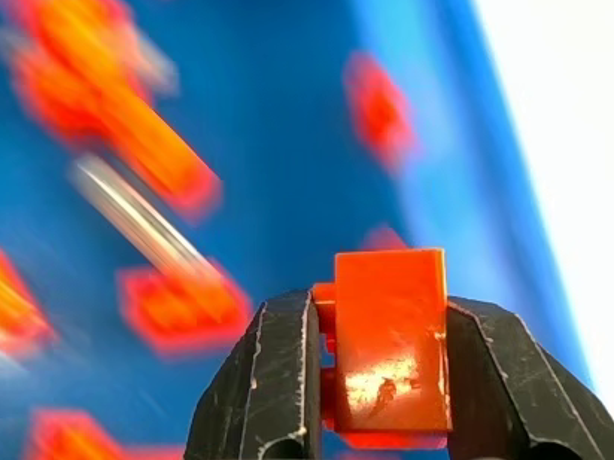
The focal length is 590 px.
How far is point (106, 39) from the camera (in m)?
0.20
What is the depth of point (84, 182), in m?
0.19
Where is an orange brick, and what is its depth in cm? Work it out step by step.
Pixel: (388, 341)
Endpoints: (388, 251), (393, 432)
Size in pixels = sqrt((393 - 388)^2 + (432 - 251)^2) = 181 px
True size ≈ 3.3 cm
Distance = focal length * true size / size in pixels = 590 * 3.3 / 181 = 10.8 cm
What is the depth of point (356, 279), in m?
0.11
